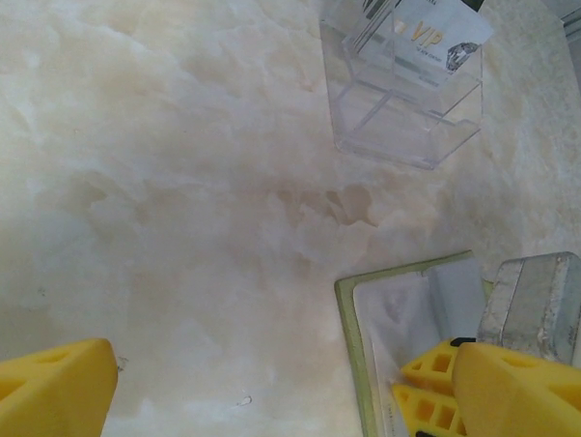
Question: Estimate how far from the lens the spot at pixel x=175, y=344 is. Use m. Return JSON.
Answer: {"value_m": 0.15}

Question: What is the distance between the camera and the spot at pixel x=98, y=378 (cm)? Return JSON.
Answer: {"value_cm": 9}

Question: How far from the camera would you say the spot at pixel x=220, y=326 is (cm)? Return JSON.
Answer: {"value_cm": 17}

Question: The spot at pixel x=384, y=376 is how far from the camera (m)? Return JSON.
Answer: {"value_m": 0.22}

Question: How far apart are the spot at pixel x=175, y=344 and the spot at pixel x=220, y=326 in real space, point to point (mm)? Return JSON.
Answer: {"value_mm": 22}

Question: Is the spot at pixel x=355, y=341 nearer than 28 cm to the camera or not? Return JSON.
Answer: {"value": true}

